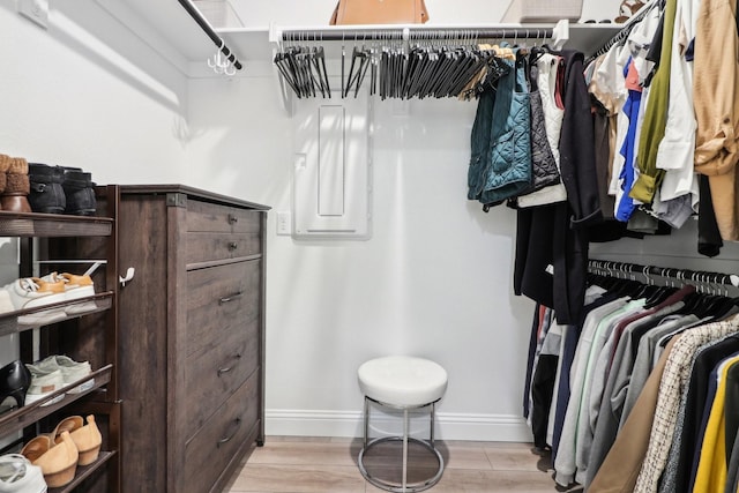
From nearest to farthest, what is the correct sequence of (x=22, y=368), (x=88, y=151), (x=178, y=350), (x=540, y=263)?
1. (x=22, y=368)
2. (x=178, y=350)
3. (x=88, y=151)
4. (x=540, y=263)

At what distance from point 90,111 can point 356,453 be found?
1.84 meters

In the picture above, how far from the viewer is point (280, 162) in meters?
1.95

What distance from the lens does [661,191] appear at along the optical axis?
108 cm

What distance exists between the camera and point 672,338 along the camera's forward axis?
3.50 feet

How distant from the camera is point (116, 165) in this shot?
1.45m

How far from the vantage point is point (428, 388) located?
151cm

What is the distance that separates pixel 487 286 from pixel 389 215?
2.09ft

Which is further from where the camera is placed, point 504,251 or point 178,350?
point 504,251

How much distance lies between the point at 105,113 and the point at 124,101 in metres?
0.12

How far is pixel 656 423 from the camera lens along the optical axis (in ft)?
3.37

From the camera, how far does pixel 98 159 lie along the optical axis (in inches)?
53.7

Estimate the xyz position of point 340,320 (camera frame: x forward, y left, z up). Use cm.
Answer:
(196, 16, -39)

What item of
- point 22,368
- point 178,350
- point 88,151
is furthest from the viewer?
point 88,151

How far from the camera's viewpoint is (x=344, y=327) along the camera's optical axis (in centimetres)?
196

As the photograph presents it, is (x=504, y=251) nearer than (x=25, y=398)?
No

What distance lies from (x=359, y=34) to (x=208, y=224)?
102cm

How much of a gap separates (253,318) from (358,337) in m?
0.55

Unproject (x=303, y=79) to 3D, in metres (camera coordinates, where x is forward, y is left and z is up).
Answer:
(1.69, 0.30, 0.77)

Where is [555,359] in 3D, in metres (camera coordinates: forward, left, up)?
(1.68, -0.85, -0.52)

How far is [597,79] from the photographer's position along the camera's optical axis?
136 centimetres

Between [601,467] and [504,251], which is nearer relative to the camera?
[601,467]

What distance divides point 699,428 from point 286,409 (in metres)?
1.70
